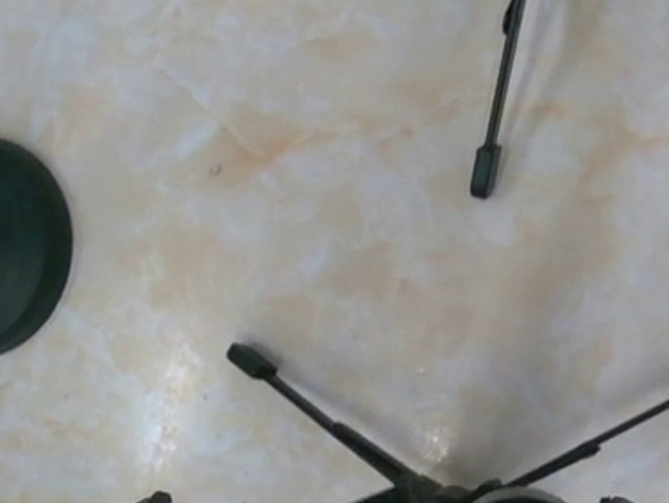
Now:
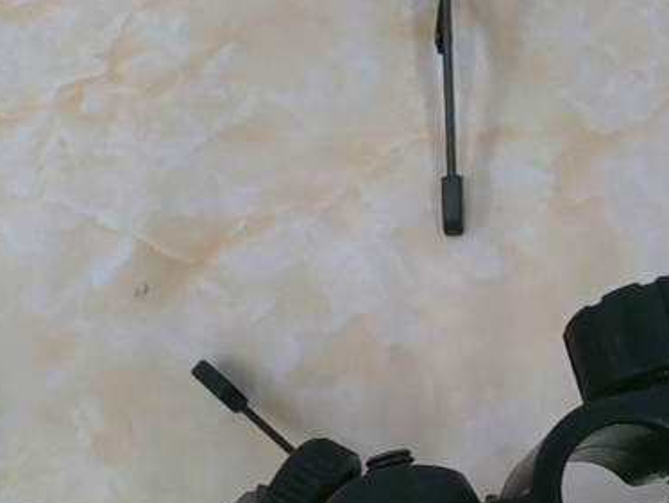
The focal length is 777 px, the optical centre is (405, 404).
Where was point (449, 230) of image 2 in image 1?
[475, 192]
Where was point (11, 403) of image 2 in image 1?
[97, 237]
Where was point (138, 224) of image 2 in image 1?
[225, 109]
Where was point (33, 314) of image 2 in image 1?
[126, 165]
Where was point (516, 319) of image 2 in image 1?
[509, 285]
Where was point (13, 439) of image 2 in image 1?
[93, 267]
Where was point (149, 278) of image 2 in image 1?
[223, 161]
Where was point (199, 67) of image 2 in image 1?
out of view
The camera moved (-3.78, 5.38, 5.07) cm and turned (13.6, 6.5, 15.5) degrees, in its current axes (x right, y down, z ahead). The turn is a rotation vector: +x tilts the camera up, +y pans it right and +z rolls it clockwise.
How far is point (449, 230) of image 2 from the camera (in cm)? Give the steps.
Match in image 1: (475, 192)
Lens distortion: small
With the camera's turn undone = (475, 192) rotated by (-13.6, -6.5, -15.5) degrees = (354, 381)
Disparity in y = 381 - 230 = 151 px
Pixels from centre = 381 - 404 = -23 px
Depth = (focal length × move down - pixels from centre × move ahead) / disparity = (777 × 5.38 - (-23) × 5.07) / 151 = (4180.26 - (-116.61)) / 151 = 4296.87 / 151 = 28.5 cm
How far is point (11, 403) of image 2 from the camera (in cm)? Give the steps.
Match in image 1: (97, 237)
Lens distortion: small
With the camera's turn undone = (97, 237) rotated by (-13.6, -6.5, -15.5) degrees = (-16, 522)
Disparity in y = 522 - 403 = 119 px
Pixels from centre = 522 - 404 = 118 px
Depth = (focal length × move down - pixels from centre × move ahead) / disparity = (777 × 5.38 - 118 × 5.07) / 119 = (4180.26 - 598.26) / 119 = 3582 / 119 = 30.1 cm
